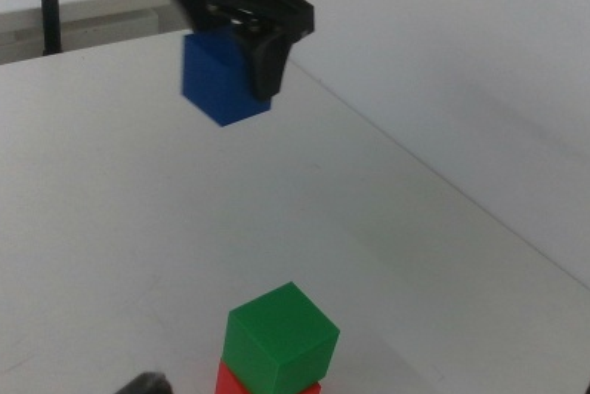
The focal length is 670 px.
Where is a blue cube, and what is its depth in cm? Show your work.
Location: (218, 91)
Edges: (192, 34), (238, 120)
Size in pixels = √((238 − 192)² + (120 − 34)²) = 98 px
Actual size ≈ 6.2 cm
Distance from the camera = focal length × actual size ÷ size in pixels = 670 × 6.2 ÷ 98 = 42.4 cm
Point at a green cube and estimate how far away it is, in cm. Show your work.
Location: (280, 331)
Edges: (246, 304), (312, 383)
Size in pixels = √((312 − 246)² + (383 − 304)²) = 103 px
Actual size ≈ 6.8 cm
Distance from the camera = focal length × actual size ÷ size in pixels = 670 × 6.8 ÷ 103 = 44.2 cm
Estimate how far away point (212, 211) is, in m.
0.613
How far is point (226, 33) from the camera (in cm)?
44.5
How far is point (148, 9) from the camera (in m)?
0.933
